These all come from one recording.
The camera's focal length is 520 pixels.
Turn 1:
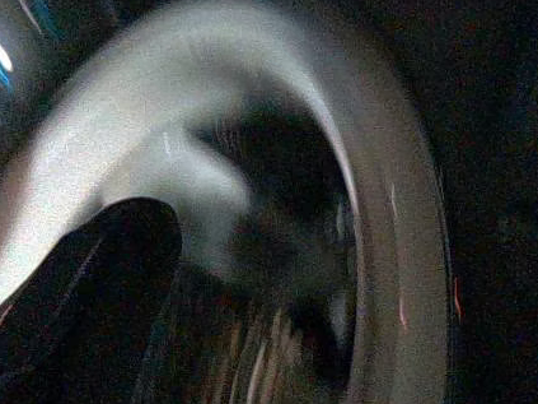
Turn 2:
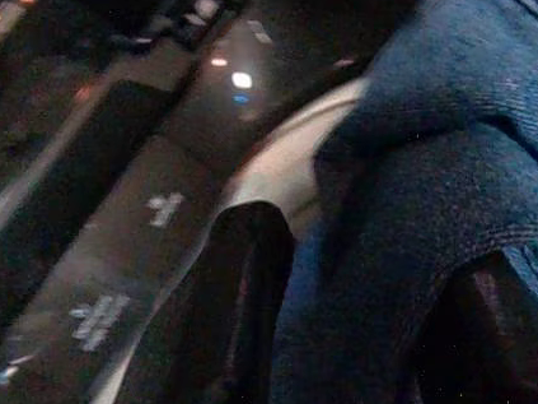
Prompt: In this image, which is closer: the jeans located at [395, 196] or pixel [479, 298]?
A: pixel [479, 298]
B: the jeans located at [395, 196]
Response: A: pixel [479, 298]

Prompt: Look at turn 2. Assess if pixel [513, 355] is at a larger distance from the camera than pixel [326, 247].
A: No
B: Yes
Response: A: No

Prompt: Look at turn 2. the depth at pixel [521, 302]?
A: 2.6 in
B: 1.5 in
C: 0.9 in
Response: A: 2.6 in

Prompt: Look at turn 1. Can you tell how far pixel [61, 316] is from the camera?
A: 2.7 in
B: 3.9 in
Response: A: 2.7 in

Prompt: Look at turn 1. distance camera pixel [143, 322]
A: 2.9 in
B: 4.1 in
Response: A: 2.9 in

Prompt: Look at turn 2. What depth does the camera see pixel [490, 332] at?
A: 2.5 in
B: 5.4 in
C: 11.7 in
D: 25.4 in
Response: A: 2.5 in

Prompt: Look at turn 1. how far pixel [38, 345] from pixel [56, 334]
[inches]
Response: 0.1 in.

